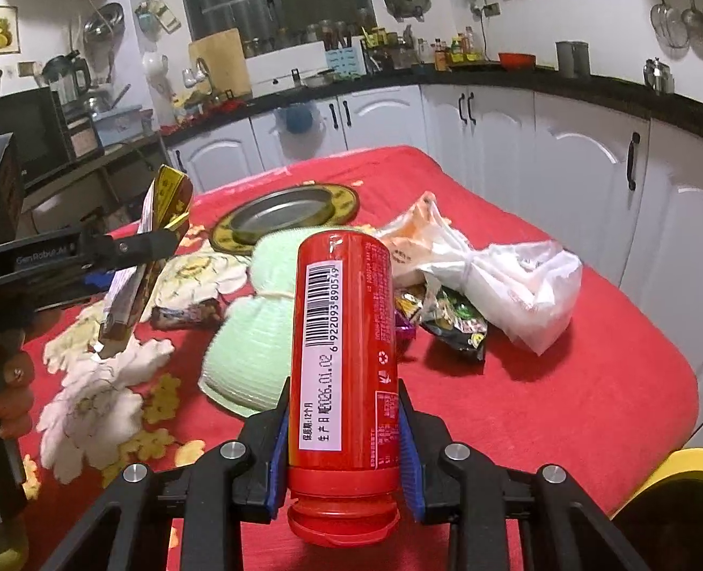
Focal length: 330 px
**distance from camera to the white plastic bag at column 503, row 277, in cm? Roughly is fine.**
around 19 centimetres

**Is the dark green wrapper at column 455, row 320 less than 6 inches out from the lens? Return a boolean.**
false

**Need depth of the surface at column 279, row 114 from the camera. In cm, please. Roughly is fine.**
around 136 centimetres

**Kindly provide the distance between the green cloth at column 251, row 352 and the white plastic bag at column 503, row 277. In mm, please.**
around 158 millimetres

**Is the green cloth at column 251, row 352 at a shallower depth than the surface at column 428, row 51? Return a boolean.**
true

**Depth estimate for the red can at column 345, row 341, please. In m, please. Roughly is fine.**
around 0.09 metres

